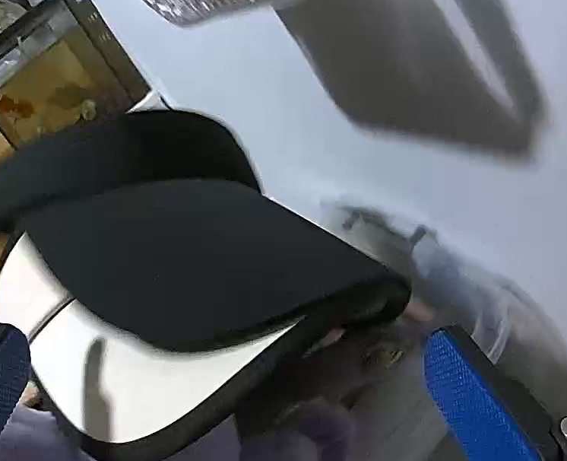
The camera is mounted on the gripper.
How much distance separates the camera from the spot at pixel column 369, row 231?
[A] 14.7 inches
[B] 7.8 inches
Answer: A
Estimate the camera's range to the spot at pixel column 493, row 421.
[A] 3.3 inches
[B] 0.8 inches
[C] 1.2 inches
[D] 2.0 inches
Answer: A
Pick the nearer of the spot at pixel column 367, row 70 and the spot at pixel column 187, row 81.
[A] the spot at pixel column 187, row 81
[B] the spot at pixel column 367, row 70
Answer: B
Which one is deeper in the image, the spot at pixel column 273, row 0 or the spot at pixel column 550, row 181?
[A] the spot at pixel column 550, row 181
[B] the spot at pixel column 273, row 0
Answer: A
